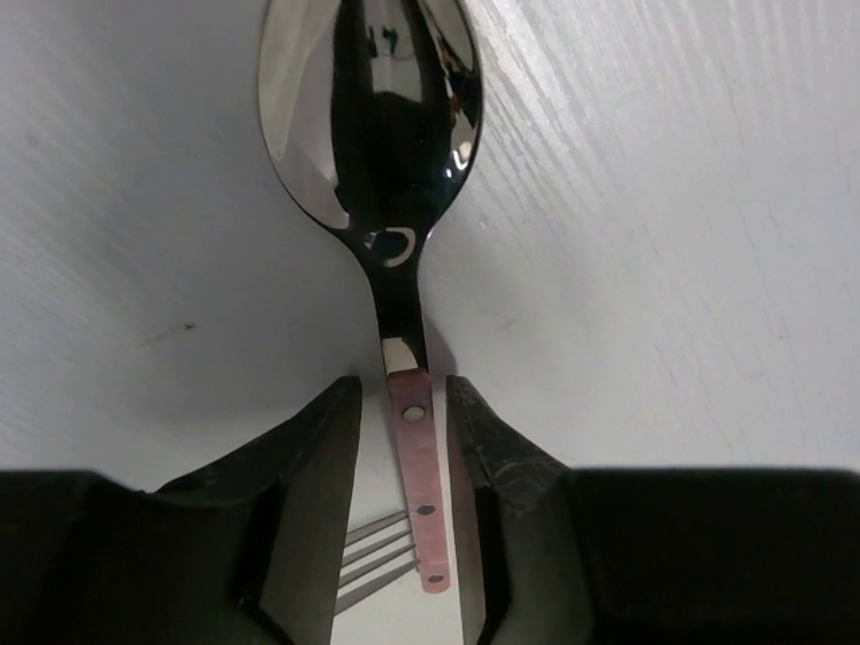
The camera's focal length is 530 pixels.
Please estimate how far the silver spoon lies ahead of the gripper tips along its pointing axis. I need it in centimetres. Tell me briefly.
Roughly 1.5 cm.

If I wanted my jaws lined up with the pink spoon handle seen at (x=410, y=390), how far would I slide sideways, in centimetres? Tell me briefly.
About 0.3 cm right, I think.

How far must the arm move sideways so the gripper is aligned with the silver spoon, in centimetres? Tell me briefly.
I'd say 0.4 cm left.

